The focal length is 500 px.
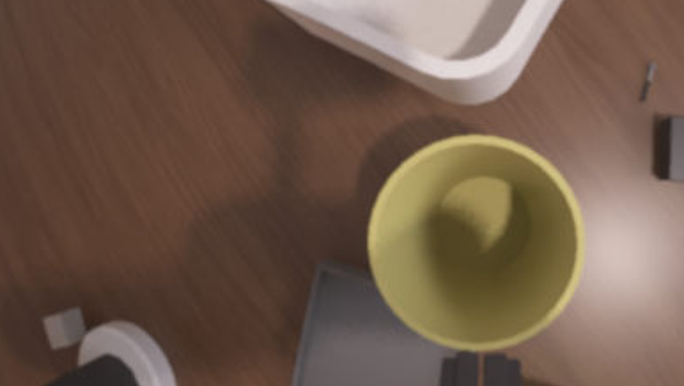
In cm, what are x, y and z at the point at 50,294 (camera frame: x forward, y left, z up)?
(38.4, 25.9, -7.9)

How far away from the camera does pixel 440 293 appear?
0.227 metres

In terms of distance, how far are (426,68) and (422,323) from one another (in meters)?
0.106

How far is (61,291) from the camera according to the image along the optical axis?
1.242ft

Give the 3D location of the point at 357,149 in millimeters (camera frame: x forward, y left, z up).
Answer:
(292, -9, 25)

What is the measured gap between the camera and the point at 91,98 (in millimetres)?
359

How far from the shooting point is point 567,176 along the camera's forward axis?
0.837 feet

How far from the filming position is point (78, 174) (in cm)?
36.5

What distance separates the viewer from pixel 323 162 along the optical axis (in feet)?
0.982

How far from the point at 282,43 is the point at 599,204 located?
8.42 inches

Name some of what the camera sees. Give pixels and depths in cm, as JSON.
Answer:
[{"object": "tray", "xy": [365, 370], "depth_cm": 29.3}, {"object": "bolt", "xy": [647, 82], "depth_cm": 23.6}, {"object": "cup", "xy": [477, 243], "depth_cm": 26.8}]

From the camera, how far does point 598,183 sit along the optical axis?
0.820ft

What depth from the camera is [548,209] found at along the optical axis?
0.211m
